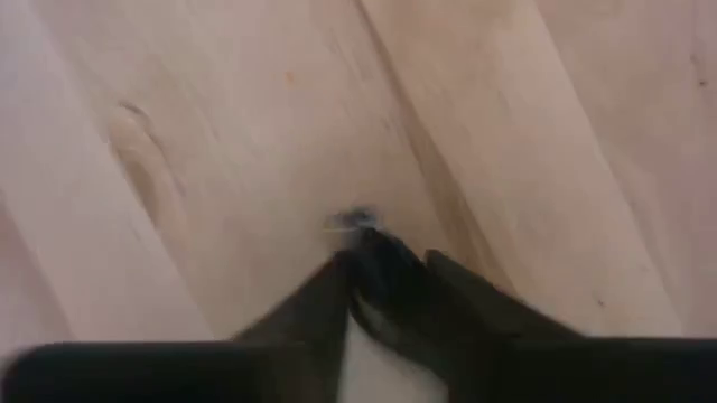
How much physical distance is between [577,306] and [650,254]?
0.028m

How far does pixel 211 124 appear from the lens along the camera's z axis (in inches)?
4.57

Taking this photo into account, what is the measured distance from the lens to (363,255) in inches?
4.33

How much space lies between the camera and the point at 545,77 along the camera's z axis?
11.2cm

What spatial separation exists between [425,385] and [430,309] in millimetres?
42

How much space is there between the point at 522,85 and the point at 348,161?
5.9 centimetres

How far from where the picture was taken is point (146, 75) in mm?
115

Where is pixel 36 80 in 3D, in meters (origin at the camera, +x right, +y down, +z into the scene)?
(-0.103, -0.040, 0.116)

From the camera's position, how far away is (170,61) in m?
0.115

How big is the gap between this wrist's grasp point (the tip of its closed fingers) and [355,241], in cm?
1.5

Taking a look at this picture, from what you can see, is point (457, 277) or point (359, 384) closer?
point (457, 277)

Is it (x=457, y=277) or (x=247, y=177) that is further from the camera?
(x=247, y=177)

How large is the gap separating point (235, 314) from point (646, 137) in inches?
5.67

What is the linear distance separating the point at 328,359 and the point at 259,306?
0.069 metres

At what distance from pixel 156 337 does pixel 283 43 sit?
0.351 feet

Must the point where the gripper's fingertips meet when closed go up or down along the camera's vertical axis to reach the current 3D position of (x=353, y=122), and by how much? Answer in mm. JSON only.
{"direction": "up", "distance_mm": 44}

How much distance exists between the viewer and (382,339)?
11.3 centimetres

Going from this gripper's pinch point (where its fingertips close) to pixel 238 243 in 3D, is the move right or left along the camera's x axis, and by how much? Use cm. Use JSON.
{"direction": "left", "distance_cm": 4.9}

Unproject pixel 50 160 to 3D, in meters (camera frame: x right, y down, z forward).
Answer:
(-0.100, -0.014, 0.119)

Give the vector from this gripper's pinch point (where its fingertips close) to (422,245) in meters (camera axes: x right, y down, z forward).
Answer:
(0.011, -0.005, 0.009)

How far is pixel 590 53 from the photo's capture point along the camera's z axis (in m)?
0.111

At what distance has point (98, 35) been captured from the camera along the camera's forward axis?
4.51 inches

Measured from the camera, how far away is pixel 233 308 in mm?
122

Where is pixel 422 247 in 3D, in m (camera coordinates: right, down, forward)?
(0.022, 0.014, 0.118)

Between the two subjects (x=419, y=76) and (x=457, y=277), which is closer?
(x=457, y=277)
